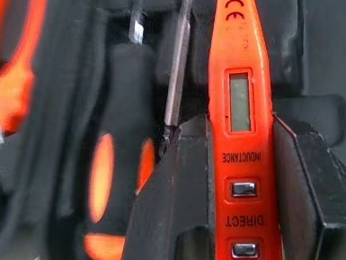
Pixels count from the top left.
- How far away from the viewer does the small all-orange screwdriver at x=240, y=115 sit in inches? Digits only.
= 3.4
- Estimate depth: the surface at x=174, y=192. Give it in inches. Digits only.
= 2.6
- Does the surface at x=175, y=66 fall at a range of less than 10 inches from the camera?
= yep
- Could you estimate how far the surface at x=77, y=131 is from the camera in inches? Digits only.
= 5.5
- Which lies at a shorter distance from the camera: the surface at x=319, y=59 or the surface at x=197, y=138?
= surface at x=197, y=138
- Checking: how far is the surface at x=249, y=100 from my camera right now in inches? Digits only.
= 3.5
- The surface at x=280, y=205: less than 2 inches from camera?
= nope
